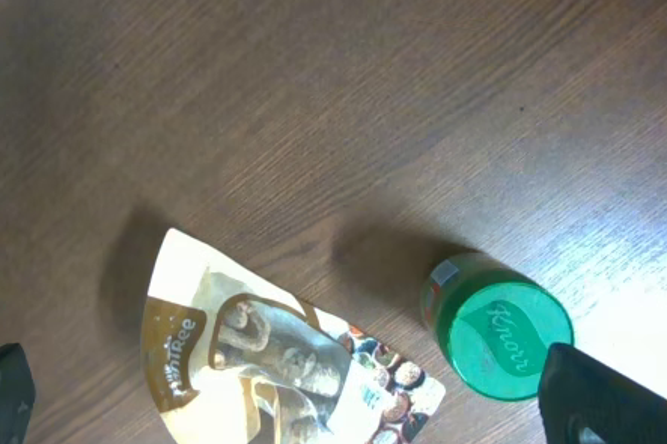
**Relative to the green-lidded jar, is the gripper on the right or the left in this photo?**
Left.

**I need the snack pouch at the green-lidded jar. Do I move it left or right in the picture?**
Right.

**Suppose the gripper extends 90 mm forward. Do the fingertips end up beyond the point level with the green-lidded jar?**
No.

